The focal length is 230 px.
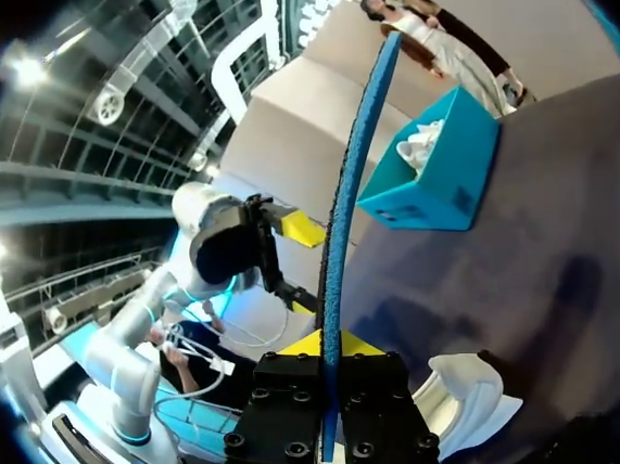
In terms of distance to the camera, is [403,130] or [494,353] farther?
[403,130]

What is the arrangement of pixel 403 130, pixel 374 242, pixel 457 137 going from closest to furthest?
pixel 457 137, pixel 403 130, pixel 374 242

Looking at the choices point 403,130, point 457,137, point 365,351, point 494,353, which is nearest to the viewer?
point 365,351

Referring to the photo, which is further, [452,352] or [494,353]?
[452,352]

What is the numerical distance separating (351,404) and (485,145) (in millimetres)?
516

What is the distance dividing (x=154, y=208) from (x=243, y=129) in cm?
458.6

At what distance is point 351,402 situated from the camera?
59 mm

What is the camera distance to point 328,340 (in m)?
0.082

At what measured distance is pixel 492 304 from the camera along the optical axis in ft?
0.731

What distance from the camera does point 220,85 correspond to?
157.66 inches

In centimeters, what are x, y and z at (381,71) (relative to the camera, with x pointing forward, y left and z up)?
(7.2, -2.7, 6.6)

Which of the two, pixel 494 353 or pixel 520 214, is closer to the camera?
pixel 494 353

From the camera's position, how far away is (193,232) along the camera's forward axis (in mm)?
341

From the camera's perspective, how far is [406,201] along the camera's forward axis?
1.375ft

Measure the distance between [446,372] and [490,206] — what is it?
324mm

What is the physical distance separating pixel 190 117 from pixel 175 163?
4.291 ft

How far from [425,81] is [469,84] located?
48.4 centimetres

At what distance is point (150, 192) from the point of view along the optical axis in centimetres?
474.7

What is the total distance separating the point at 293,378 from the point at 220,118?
6.215 m

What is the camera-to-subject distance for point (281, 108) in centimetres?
155.2

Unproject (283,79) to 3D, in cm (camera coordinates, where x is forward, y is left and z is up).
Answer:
(161.2, 24.9, 128.7)

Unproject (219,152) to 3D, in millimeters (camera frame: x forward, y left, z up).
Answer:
(5619, 2470, 2176)

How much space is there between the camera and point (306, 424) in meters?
0.051
